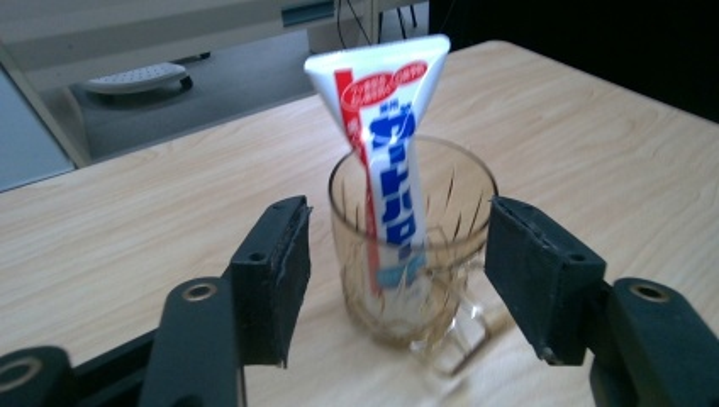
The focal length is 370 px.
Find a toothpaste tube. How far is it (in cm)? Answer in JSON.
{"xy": [373, 80], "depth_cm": 14.8}
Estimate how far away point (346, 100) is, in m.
0.149
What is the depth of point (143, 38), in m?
1.140
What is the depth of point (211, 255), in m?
0.269
